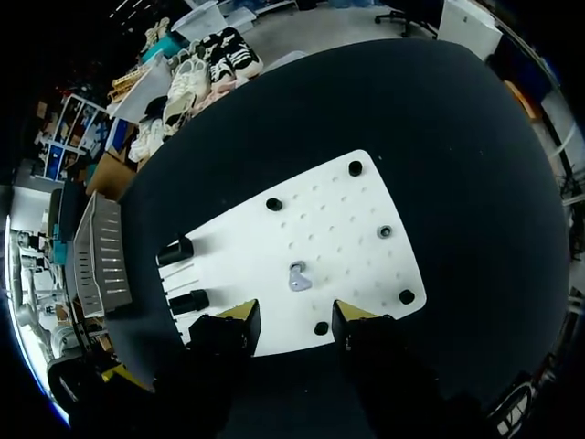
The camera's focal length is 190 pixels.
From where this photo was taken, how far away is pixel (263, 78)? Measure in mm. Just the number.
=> 216
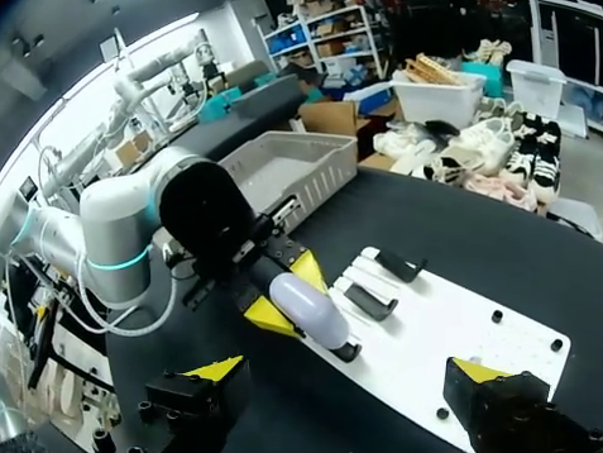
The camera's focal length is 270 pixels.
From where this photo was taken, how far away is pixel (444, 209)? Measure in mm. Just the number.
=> 376
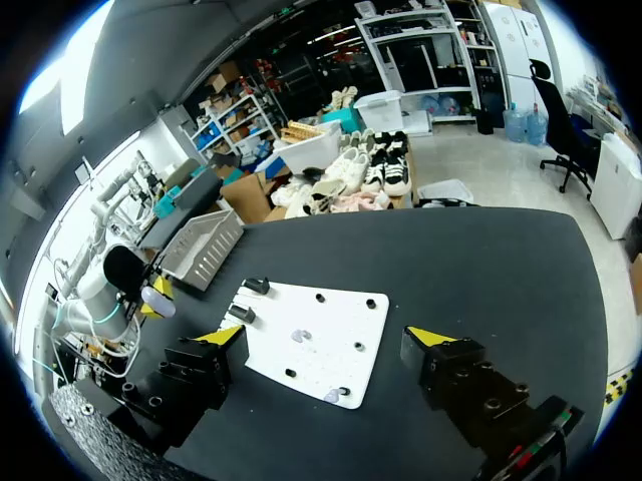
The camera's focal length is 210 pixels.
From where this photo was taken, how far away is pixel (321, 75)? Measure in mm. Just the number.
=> 2572
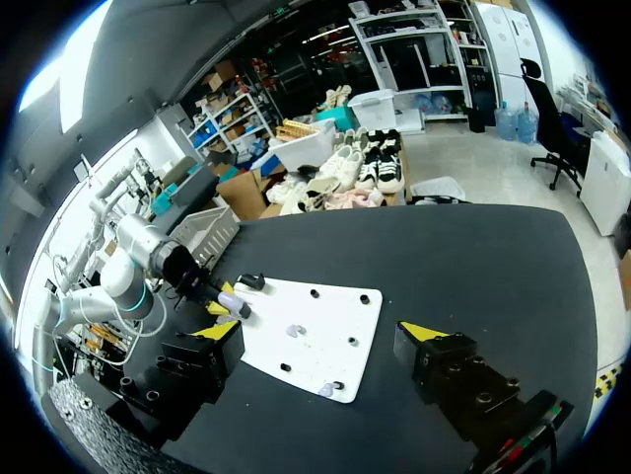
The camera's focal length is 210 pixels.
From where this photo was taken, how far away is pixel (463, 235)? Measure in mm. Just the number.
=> 279
